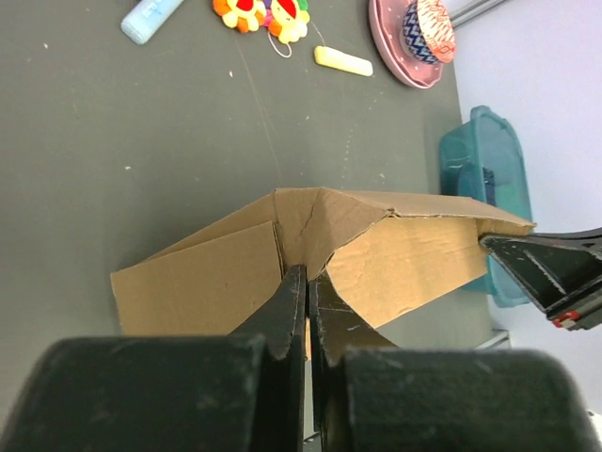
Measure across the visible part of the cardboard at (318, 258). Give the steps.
Real span: about 29.3 cm
Opposite edges: (132, 266), (483, 251)
Apparent span = sqrt((483 - 132)^2 + (266 - 251)^2) = 351 px
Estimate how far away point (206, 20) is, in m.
0.384
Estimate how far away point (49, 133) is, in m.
0.275
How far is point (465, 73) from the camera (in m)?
0.866
